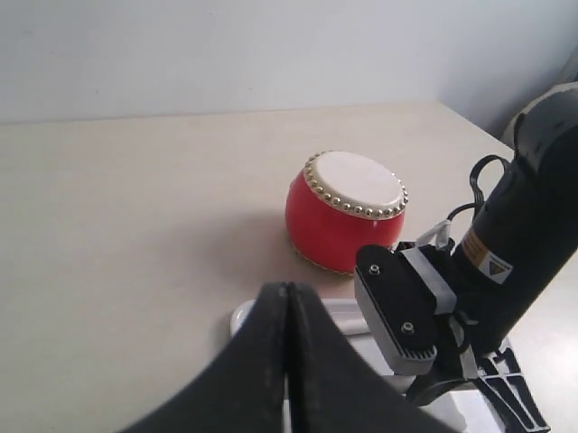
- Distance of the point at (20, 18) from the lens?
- approximately 51.6 centimeters
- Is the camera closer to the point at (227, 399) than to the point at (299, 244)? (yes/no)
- yes
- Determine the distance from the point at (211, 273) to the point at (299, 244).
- approximately 10.2 centimeters
